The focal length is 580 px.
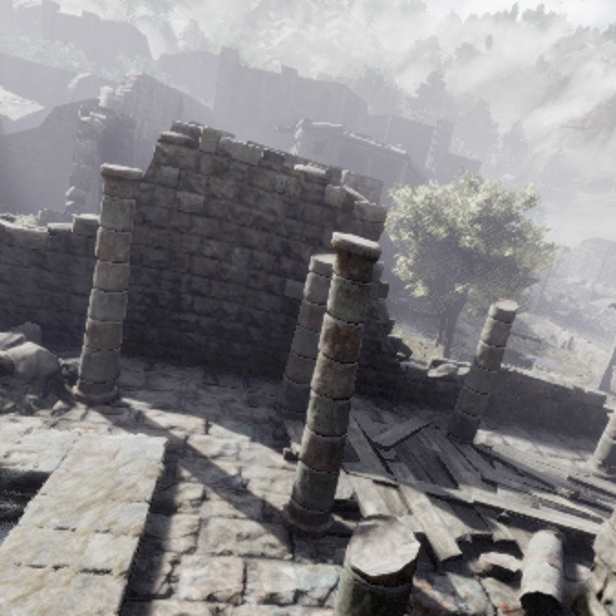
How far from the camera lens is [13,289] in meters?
13.0

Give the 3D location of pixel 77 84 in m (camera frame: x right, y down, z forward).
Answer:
(-16.94, -16.45, 50.69)

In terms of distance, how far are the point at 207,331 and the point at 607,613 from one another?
10.2m

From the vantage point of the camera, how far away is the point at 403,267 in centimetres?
2525

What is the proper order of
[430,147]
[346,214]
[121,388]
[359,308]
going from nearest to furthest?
[359,308] < [121,388] < [346,214] < [430,147]

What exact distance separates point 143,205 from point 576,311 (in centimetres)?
4331

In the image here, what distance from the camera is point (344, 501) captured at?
27.9 feet

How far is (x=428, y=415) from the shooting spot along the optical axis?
44.6 feet

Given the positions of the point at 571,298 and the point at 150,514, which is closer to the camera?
the point at 150,514

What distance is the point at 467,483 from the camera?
31.8ft

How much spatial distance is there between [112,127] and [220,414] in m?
20.1

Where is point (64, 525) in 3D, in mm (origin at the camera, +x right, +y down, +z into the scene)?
(-2632, 2430, 6658)

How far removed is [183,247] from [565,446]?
1004 centimetres

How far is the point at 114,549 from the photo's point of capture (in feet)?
20.9

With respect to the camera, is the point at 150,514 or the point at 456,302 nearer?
the point at 150,514

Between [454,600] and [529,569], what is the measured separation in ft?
4.08

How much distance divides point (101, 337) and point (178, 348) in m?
3.02

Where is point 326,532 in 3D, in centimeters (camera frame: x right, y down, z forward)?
(26, 311, 778)

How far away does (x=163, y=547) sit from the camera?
7026 millimetres

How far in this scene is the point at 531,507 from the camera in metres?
9.16

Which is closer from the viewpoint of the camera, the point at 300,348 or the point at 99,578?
the point at 99,578

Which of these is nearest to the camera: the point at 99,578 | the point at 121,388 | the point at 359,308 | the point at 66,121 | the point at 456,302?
the point at 99,578

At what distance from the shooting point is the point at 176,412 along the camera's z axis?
35.7ft
